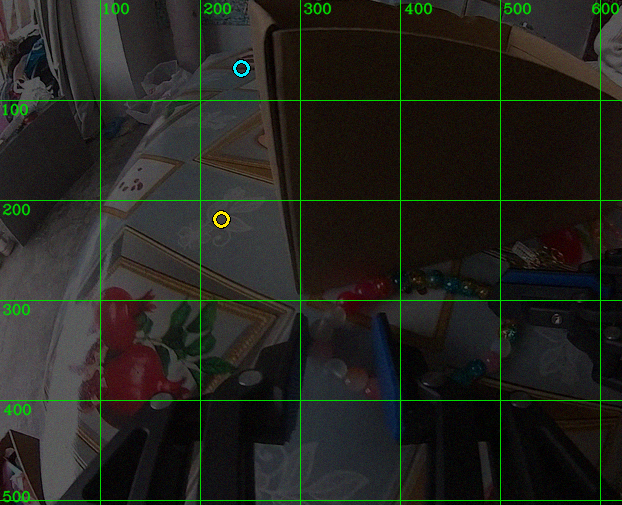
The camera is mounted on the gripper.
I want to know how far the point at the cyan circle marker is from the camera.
Approximately 0.364 metres.
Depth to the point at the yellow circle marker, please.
Approximately 0.174 metres.
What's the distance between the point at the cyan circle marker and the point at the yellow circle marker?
Approximately 0.318 metres.
